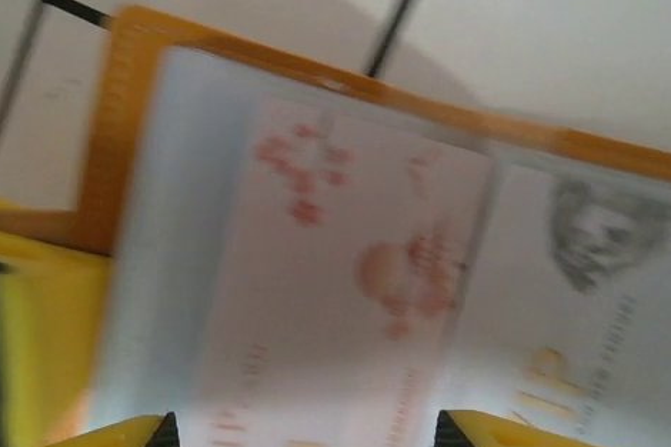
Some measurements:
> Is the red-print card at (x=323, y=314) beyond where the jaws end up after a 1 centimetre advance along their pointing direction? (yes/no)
yes
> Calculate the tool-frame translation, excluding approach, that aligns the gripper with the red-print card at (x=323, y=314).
In the wrist camera view, aligning the jaws with the red-print card at (x=323, y=314) takes a move of 0.4 centimetres right and 0.5 centimetres up.
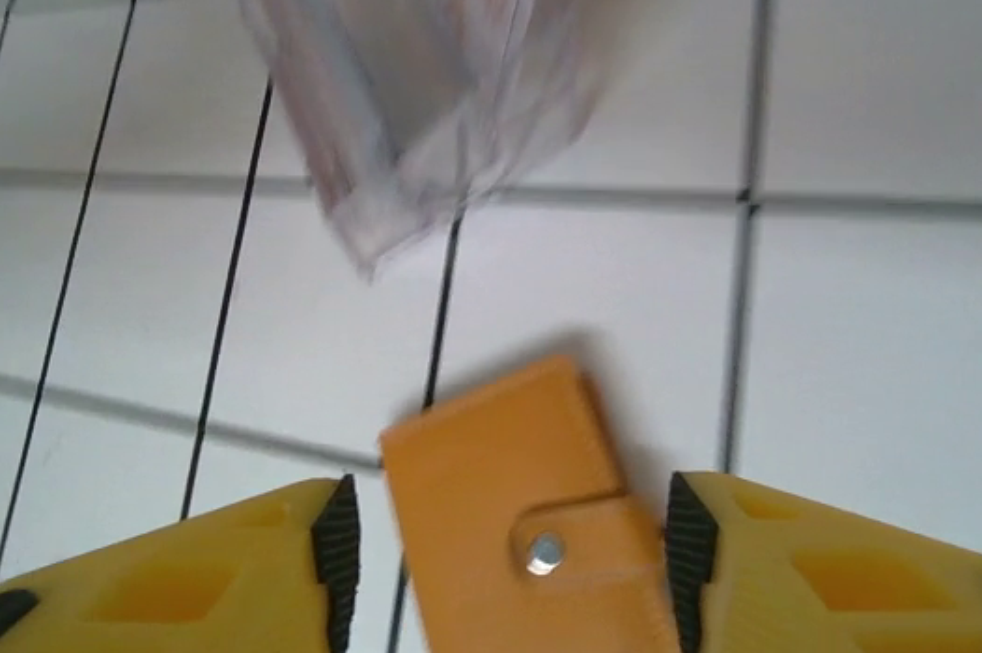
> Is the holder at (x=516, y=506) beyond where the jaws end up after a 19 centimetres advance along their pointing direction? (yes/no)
no
